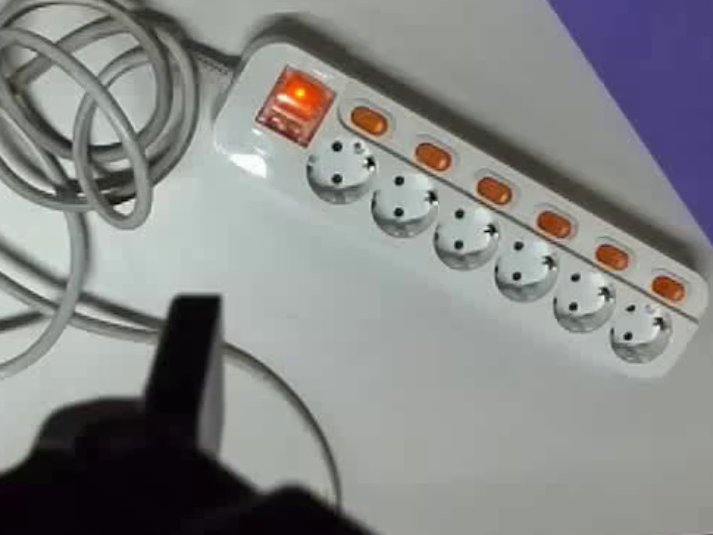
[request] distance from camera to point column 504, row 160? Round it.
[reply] I'd estimate 0.64 m.
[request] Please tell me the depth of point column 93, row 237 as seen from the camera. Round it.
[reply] 0.62 m.
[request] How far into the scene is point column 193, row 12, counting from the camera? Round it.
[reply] It's roughly 0.59 m from the lens.
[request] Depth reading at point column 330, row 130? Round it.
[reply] Around 0.59 m.
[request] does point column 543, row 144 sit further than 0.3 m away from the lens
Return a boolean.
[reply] true
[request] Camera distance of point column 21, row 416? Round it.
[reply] Roughly 0.65 m.
